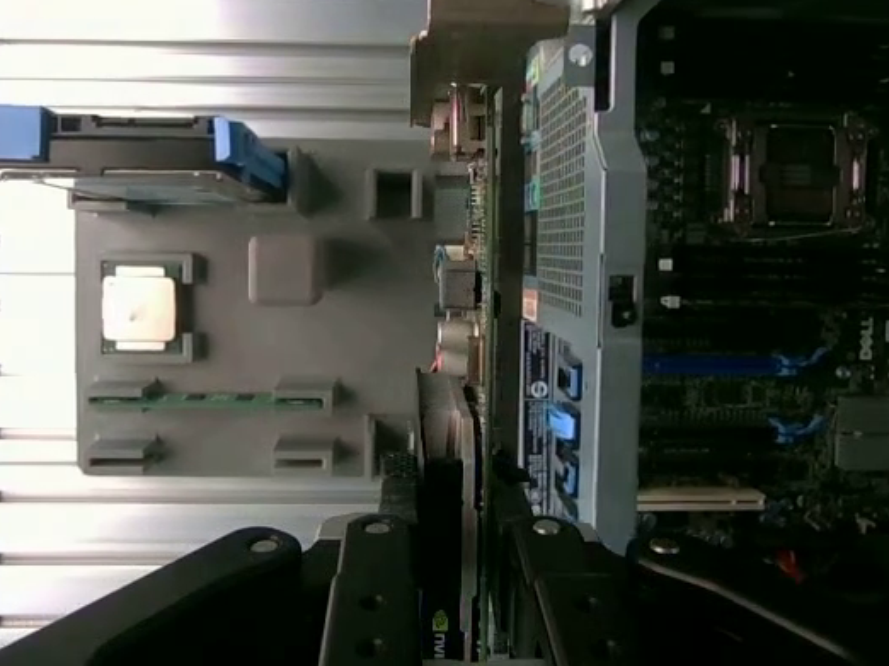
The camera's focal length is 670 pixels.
(1) Could you tell me whether the CPU socket at pixel x=797, y=166 would fit into a gap 5 centimetres wide? Reply YES or NO.
Solution: NO
